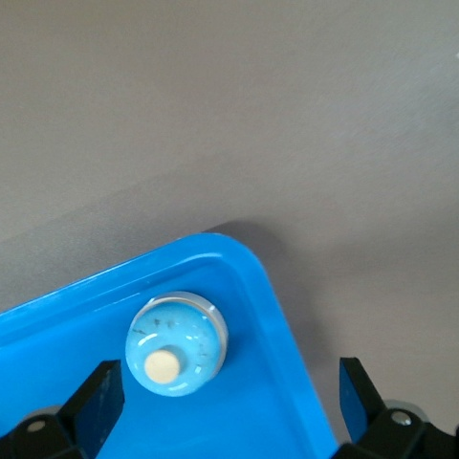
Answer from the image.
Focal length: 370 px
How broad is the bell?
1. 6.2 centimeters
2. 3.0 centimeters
1. 6.2 centimeters
